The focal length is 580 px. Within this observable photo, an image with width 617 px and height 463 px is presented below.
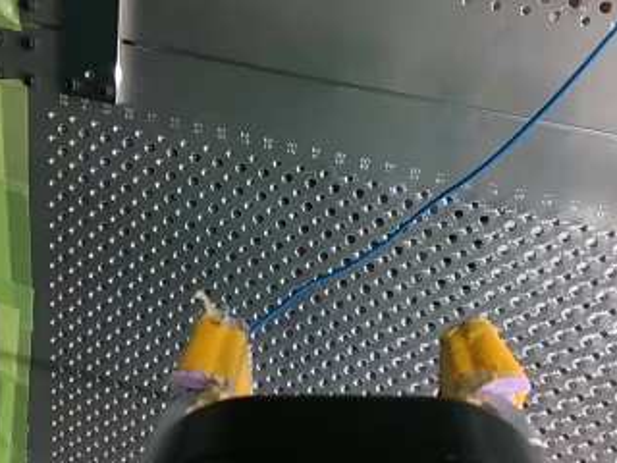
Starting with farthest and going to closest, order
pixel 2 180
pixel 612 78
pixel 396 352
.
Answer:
pixel 2 180, pixel 396 352, pixel 612 78

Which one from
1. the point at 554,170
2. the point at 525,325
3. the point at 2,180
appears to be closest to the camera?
the point at 554,170

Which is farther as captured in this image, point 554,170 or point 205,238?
point 205,238

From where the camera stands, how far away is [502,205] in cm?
43.5

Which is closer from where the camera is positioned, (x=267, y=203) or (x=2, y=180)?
(x=267, y=203)

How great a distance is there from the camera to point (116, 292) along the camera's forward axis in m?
0.547

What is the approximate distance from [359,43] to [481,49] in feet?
0.285

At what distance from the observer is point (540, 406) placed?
0.475 metres

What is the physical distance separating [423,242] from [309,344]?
14.0 centimetres

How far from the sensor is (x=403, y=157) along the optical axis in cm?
44.4

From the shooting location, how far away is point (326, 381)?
52.3 cm

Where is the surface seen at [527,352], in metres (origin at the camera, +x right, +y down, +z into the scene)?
(0.180, 0.099, 0.467)

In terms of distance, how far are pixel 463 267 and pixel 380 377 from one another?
126 mm

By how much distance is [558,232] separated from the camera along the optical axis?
0.431 m

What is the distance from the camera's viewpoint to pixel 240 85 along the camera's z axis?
46.0cm

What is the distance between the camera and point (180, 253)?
0.518 meters

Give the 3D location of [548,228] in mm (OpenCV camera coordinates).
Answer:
(181, -2, 431)

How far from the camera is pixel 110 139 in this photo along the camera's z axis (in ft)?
1.647

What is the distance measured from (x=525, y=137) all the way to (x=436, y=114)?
66 millimetres

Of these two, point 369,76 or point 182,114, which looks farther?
point 182,114

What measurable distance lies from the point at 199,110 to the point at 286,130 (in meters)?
0.073

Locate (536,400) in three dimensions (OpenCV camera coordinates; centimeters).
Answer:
(19.2, 14.1, 47.6)

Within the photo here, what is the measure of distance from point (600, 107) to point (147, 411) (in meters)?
0.485
